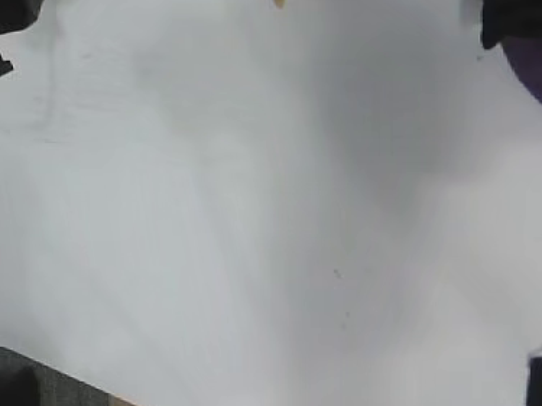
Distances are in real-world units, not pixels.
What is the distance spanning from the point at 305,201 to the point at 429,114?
0.076 metres

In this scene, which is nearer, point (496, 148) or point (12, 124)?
point (496, 148)

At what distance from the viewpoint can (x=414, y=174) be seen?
0.336m

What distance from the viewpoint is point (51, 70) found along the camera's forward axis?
446 mm

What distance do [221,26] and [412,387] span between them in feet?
0.661

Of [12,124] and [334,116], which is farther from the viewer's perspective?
[12,124]

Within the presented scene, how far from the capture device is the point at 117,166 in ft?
1.407

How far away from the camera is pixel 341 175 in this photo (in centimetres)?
35.5

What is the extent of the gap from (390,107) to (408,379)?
12.8 centimetres

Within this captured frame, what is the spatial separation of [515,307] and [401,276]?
0.053 meters

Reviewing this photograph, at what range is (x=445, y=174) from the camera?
328 millimetres

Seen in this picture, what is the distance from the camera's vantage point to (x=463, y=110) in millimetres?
320

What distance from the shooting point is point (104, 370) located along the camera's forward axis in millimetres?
457

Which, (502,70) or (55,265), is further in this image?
(55,265)

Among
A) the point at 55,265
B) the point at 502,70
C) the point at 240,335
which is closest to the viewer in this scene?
the point at 502,70

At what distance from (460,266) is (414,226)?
0.090 feet

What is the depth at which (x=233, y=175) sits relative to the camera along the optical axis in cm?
38.8

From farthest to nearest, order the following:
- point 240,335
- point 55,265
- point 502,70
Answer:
point 55,265 → point 240,335 → point 502,70

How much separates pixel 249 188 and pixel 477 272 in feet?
0.405

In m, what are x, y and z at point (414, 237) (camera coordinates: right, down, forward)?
(0.066, 0.016, 0.340)

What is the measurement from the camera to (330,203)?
36.1 cm

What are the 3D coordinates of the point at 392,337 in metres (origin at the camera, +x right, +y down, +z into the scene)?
(0.058, 0.064, 0.352)

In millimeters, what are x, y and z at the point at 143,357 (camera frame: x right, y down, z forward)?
(-76, 92, 438)
